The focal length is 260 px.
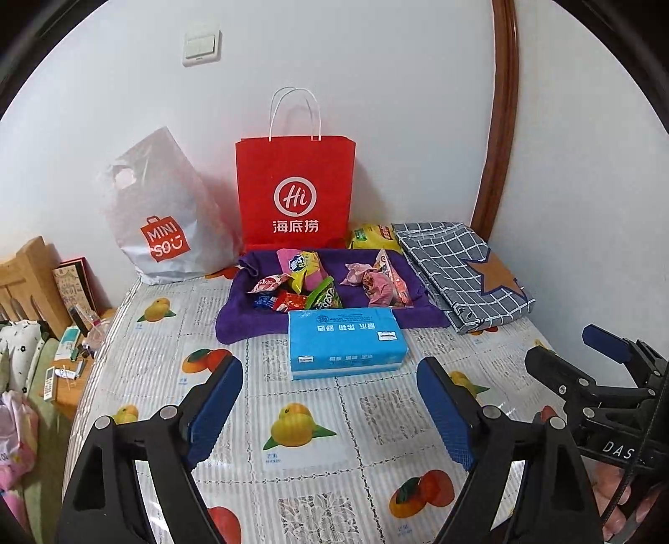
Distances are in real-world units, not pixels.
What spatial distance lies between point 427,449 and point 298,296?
0.31 metres

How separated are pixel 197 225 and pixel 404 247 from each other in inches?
17.27

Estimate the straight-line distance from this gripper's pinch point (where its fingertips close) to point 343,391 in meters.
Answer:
0.22

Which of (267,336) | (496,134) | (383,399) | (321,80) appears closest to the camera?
(383,399)

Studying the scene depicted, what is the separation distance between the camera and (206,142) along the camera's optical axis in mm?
467

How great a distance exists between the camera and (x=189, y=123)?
42.7 centimetres

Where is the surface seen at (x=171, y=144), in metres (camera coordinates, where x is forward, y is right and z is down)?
(0.337, -0.281, -0.258)

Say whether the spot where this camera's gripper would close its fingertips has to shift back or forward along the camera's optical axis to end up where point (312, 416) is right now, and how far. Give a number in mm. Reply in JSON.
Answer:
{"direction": "forward", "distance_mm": 165}

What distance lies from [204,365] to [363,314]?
247 millimetres

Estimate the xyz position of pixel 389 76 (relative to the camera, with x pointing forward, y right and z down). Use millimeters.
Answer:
(444, 143, -510)

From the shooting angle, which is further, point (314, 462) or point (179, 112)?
point (179, 112)

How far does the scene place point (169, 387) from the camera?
29.9 cm

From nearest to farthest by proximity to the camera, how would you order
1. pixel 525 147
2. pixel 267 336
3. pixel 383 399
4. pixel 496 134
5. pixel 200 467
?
pixel 200 467 → pixel 383 399 → pixel 267 336 → pixel 525 147 → pixel 496 134

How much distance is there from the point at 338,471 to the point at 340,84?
703 mm

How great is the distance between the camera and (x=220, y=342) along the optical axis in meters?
0.38

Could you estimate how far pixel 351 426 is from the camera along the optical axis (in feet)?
0.94

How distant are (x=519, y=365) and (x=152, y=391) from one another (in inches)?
23.74

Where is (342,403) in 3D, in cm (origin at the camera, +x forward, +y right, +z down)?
(31.3, 1.7, 14.7)

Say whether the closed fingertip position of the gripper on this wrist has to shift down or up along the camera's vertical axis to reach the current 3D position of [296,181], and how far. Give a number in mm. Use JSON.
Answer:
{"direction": "up", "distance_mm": 244}

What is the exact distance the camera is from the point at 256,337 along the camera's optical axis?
1.285ft

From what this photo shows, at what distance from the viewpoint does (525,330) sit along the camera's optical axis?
43.1 centimetres

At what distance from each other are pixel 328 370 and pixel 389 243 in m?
0.38

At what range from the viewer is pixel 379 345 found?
1.062 feet

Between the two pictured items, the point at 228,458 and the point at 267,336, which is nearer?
the point at 228,458

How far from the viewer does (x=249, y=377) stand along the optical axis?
33.4 cm

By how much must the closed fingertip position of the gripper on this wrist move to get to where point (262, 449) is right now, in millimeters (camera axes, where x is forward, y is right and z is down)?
(120, -78, 150)

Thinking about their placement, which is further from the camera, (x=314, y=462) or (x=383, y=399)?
(x=383, y=399)
